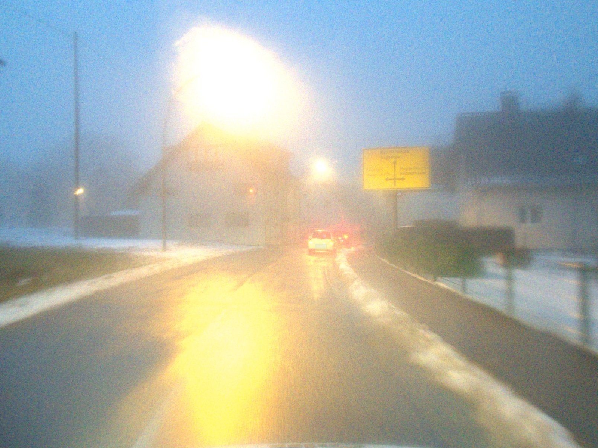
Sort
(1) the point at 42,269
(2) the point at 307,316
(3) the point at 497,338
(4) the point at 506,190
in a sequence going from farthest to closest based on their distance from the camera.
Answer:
(4) the point at 506,190 → (1) the point at 42,269 → (2) the point at 307,316 → (3) the point at 497,338

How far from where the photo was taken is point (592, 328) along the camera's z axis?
23.9 ft

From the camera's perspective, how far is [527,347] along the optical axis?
7.40 m

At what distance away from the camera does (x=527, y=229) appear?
35.8 meters

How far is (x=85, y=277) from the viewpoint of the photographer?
48.2ft

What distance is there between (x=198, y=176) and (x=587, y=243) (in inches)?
1196

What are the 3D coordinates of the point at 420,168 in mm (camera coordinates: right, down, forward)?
(4990, -2194, 24986)

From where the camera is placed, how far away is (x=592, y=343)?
23.8ft

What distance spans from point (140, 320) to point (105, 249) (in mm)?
16687

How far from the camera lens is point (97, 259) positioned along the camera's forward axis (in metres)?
20.1

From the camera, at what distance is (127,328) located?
28.7ft

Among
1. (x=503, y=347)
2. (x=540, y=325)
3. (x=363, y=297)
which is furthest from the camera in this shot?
(x=363, y=297)

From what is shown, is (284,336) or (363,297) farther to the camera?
(363,297)

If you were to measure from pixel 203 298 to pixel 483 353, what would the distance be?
22.5 feet

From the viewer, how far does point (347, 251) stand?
83.6 ft

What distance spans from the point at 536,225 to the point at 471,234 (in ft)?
25.4

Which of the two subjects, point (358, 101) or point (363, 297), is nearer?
point (363, 297)

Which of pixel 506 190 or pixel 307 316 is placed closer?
pixel 307 316

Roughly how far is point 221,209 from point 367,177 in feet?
90.1

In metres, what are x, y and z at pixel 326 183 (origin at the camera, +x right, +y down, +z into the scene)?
(1.14, -1.63, 25.54)

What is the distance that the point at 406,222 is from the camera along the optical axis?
25.2m

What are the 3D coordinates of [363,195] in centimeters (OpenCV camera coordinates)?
(271, -114, 2549)

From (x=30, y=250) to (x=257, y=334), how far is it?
42.7 ft
